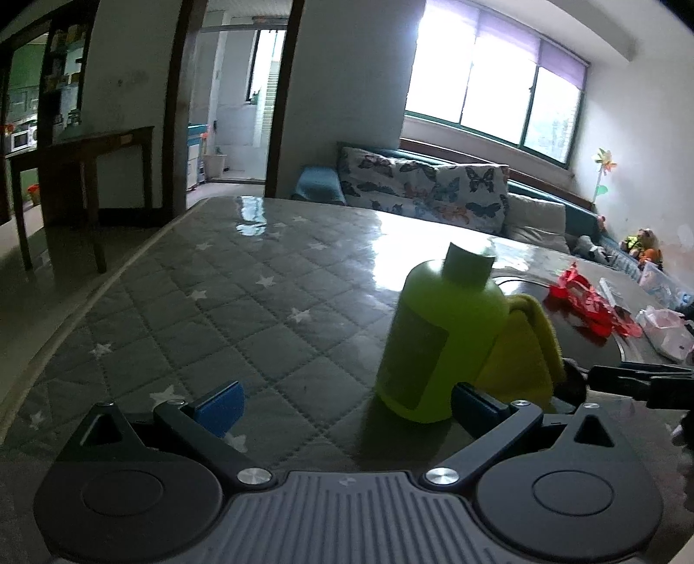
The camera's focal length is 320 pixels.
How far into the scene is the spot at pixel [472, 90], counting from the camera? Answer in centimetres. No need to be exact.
221 centimetres
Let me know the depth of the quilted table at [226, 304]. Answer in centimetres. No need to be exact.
28 centimetres
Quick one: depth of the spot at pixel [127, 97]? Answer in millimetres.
1435 millimetres
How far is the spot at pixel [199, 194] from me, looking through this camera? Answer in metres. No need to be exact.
2.74 metres
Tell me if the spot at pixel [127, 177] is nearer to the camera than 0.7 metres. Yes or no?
no
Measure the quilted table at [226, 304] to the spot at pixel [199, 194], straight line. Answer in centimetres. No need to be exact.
300 centimetres
